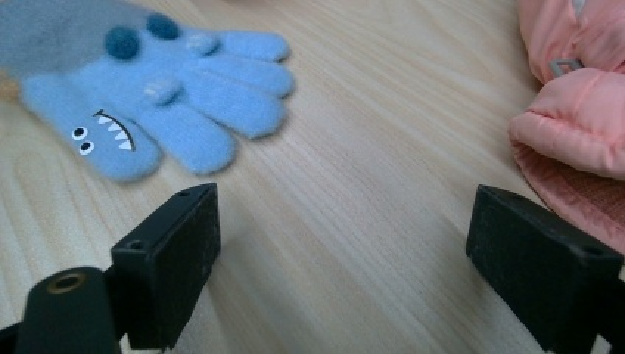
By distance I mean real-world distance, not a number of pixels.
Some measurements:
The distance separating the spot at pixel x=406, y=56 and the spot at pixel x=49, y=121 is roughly 14.8 cm.
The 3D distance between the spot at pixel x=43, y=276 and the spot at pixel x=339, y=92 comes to 12.2 cm.
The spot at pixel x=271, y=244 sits 10.4 cm from the camera.
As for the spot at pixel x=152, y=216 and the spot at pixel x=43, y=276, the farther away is the spot at pixel x=43, y=276.
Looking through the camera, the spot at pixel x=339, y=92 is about 13.6 cm away.
